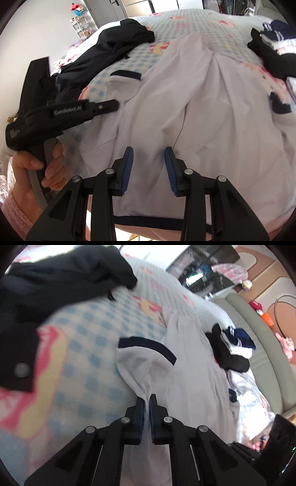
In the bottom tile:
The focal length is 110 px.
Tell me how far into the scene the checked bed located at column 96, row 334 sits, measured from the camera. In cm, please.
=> 13.3 cm
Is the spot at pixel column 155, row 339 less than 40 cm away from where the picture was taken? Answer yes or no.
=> Yes
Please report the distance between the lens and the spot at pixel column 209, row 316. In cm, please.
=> 68.7 cm
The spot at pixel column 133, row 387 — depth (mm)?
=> 119 mm
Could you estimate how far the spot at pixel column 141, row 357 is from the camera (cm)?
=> 12.4 cm
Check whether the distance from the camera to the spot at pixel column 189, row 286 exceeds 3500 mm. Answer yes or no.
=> No
